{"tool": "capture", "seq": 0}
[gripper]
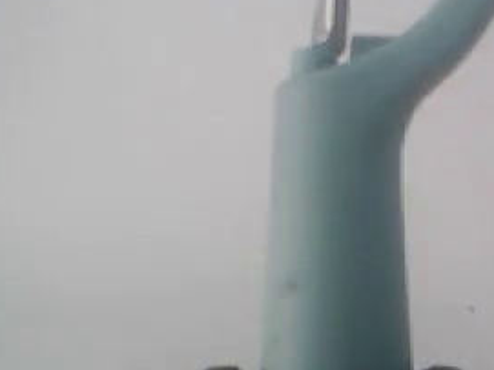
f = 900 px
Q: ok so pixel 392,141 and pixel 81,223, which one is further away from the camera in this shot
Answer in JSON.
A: {"result": "pixel 81,223"}
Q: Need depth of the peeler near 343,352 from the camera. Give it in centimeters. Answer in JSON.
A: {"result_cm": 10.7}
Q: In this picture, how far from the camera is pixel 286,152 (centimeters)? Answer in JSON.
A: {"result_cm": 12.6}
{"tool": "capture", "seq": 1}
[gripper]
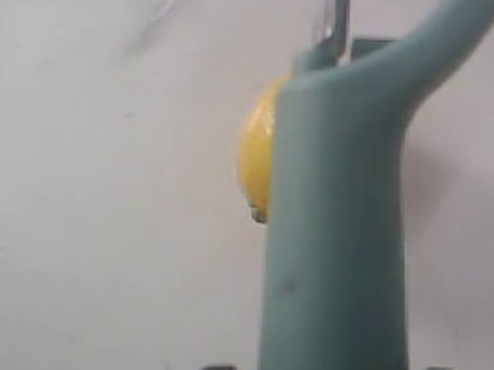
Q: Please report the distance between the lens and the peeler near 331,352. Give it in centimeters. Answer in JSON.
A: {"result_cm": 10.7}
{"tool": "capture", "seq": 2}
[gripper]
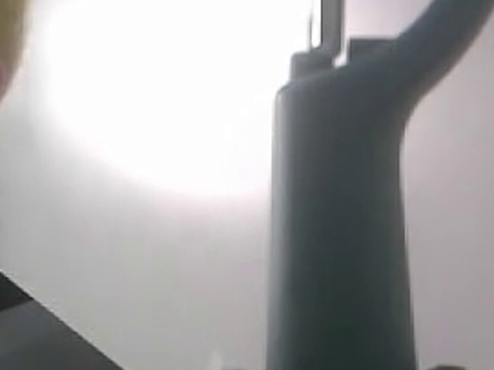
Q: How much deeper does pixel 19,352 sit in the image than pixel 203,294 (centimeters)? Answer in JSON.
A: {"result_cm": 89.7}
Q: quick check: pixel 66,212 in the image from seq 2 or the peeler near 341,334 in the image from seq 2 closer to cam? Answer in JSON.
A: {"result": "peeler near 341,334 in the image from seq 2"}
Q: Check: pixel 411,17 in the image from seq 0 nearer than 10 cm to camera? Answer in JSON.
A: {"result": false}
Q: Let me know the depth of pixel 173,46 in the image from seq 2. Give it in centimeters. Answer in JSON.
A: {"result_cm": 59.6}
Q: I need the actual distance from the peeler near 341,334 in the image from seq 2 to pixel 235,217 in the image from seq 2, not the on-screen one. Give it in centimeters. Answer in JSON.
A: {"result_cm": 40.6}
